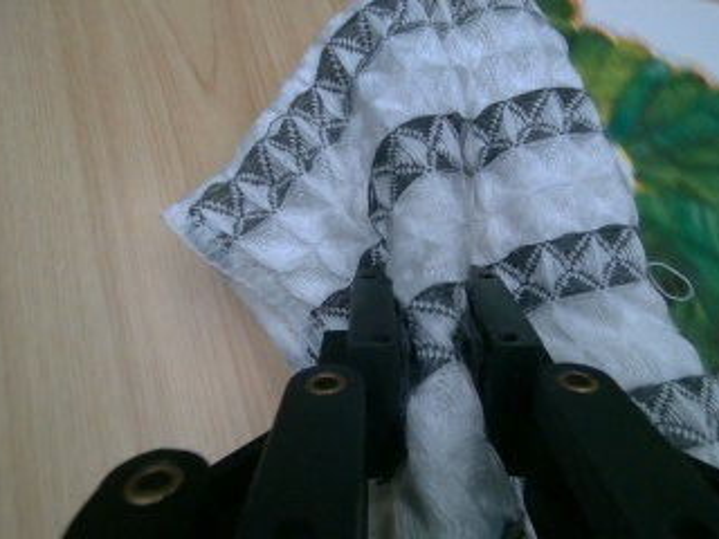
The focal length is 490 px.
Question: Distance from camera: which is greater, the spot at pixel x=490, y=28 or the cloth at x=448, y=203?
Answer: Looks like the spot at pixel x=490, y=28.

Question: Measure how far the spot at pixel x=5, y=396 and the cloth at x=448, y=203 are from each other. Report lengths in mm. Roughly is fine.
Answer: Estimated: 116mm.

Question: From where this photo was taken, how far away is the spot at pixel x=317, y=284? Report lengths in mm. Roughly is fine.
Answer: 110mm from the camera.

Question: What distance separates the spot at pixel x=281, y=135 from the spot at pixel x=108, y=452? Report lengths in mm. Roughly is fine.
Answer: 88mm or so.

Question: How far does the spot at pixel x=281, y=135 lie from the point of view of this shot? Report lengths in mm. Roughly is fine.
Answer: 130mm, roughly.

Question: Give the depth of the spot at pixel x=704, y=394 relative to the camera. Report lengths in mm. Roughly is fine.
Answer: Depth: 88mm.

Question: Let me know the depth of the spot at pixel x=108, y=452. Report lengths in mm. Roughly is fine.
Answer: Close to 117mm.

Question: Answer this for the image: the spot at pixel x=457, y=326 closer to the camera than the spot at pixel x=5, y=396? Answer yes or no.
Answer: Yes

